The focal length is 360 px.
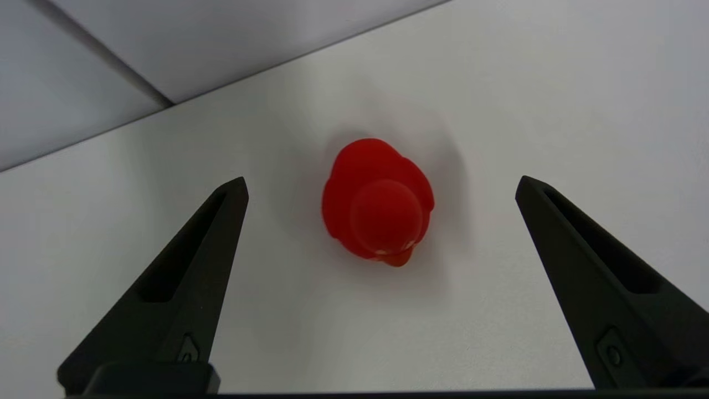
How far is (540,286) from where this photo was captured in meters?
0.165

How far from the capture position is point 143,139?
0.184 meters

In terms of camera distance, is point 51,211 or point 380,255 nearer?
point 380,255

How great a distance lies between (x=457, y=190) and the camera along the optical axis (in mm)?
175

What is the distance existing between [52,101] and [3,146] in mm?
44

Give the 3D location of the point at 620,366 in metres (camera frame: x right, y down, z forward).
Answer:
(0.054, 0.034, 0.074)

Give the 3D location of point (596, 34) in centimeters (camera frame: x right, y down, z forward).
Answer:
(12.6, -9.1, 18.9)

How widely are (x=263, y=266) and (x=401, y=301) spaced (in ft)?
0.220

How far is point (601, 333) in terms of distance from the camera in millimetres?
80

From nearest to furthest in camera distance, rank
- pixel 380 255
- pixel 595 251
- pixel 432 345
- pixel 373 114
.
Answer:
pixel 595 251 < pixel 380 255 < pixel 432 345 < pixel 373 114

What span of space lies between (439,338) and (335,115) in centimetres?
11.9

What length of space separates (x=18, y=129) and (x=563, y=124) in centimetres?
26.3

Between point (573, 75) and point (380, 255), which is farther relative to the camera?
point (573, 75)

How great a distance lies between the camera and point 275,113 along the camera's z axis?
0.185 metres

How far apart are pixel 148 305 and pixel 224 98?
14.1cm

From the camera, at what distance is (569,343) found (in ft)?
0.526

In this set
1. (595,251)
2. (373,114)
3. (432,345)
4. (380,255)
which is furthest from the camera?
(373,114)

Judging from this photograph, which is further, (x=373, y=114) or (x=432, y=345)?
(x=373, y=114)

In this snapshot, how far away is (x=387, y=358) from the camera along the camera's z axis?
0.161 m

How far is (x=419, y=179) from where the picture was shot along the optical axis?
15.5cm

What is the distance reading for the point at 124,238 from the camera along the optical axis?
0.571ft

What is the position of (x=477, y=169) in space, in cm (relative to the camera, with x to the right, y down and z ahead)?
(5.8, -1.7, 17.7)

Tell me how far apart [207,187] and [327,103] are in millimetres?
74
